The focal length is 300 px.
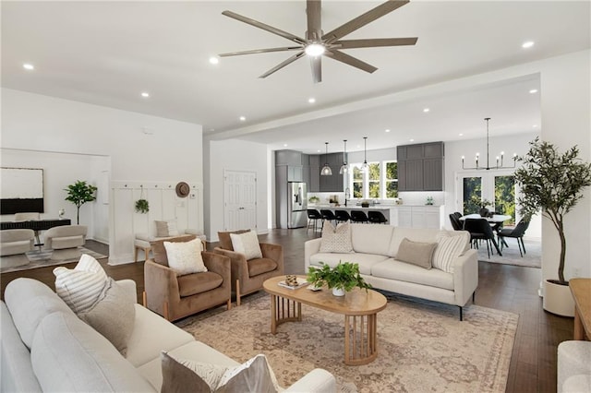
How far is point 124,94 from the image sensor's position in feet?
16.8

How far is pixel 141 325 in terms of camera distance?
2172mm

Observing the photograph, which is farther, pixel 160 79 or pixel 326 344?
pixel 160 79

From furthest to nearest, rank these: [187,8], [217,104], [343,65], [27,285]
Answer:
[217,104] → [343,65] → [187,8] → [27,285]

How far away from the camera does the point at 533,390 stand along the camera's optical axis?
2180 millimetres

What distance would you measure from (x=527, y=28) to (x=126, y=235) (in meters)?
7.09

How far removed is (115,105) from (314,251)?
4.71 metres

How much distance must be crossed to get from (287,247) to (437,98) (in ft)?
15.4

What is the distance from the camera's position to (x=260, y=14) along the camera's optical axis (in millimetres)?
2807

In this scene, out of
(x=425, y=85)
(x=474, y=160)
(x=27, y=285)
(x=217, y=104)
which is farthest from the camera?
(x=474, y=160)

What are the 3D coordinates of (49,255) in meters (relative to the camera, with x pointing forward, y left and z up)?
(6.88, 5.64, -1.34)

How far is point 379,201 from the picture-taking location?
1119cm

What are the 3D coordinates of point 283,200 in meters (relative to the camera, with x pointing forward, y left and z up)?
(11.31, 0.47, -0.16)

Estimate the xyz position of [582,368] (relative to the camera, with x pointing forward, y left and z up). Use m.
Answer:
(1.73, -1.66, -0.99)

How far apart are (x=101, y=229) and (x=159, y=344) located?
27.5 ft

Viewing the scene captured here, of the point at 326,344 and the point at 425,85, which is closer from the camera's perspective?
the point at 326,344

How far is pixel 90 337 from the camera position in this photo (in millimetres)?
1188

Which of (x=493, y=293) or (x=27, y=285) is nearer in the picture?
(x=27, y=285)

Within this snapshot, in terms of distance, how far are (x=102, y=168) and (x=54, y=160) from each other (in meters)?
1.30

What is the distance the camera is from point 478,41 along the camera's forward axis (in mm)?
3289

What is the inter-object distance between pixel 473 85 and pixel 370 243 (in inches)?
106

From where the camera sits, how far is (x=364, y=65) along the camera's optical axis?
9.48 feet

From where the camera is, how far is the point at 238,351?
2.70 metres
